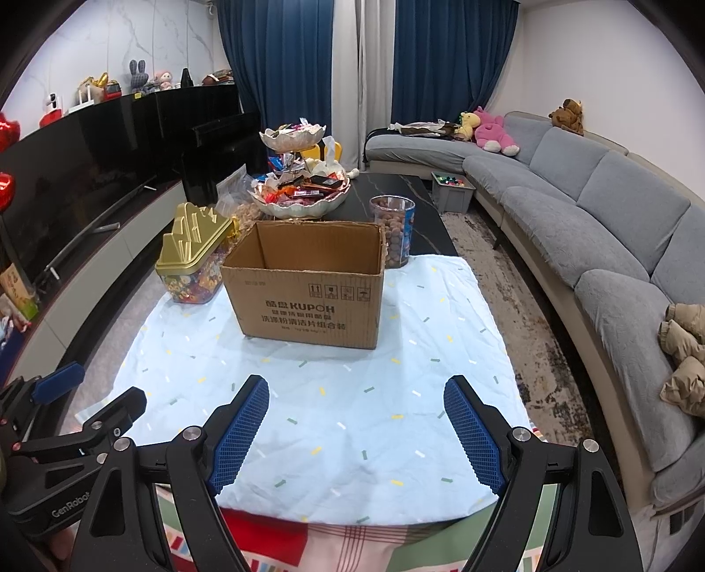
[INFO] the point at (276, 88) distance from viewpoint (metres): 1.939
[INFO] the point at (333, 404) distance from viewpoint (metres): 0.362
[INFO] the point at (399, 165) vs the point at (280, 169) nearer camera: point at (280, 169)
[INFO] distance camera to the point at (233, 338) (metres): 0.445
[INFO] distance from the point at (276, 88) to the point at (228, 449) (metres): 2.929
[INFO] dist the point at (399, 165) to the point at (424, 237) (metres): 1.434
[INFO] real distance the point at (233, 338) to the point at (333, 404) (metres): 0.218
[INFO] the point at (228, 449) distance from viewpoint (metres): 0.074
